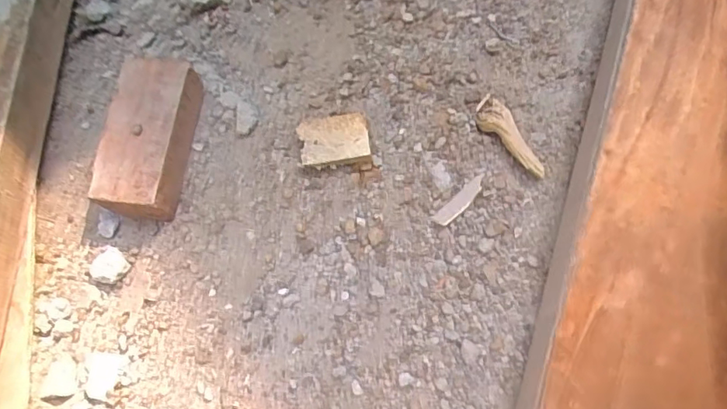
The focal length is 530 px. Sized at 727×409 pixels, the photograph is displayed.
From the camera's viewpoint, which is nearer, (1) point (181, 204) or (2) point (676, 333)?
(2) point (676, 333)

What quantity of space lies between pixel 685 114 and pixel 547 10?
0.495 ft

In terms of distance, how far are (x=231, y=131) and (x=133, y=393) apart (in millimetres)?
214

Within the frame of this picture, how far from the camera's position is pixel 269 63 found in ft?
1.54

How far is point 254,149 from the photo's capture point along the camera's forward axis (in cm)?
44.0

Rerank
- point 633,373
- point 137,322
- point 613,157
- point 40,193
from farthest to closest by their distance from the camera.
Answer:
1. point 40,193
2. point 137,322
3. point 613,157
4. point 633,373

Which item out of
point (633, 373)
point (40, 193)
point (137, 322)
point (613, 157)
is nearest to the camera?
point (633, 373)

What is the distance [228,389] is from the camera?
38.7 centimetres

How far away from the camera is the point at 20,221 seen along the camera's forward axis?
1.347ft

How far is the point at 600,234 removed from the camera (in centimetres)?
34.4

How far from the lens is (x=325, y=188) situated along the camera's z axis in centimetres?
42.3

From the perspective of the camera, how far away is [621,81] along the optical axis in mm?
372

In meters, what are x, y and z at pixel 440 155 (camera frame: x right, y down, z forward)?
(0.060, -0.038, 0.418)

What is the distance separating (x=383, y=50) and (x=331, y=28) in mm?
55

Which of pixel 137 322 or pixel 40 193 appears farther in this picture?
pixel 40 193

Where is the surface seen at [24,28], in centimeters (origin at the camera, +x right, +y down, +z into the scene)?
(-26.3, -13.6, 41.3)

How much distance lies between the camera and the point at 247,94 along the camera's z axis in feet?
1.51

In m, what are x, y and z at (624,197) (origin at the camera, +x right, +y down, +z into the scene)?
(0.171, -0.005, 0.350)

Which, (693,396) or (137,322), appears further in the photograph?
(137,322)

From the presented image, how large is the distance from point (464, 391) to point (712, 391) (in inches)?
5.85

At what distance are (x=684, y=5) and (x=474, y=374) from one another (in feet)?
1.02

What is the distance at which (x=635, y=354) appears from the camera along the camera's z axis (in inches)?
12.73

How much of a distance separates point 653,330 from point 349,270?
20.4cm
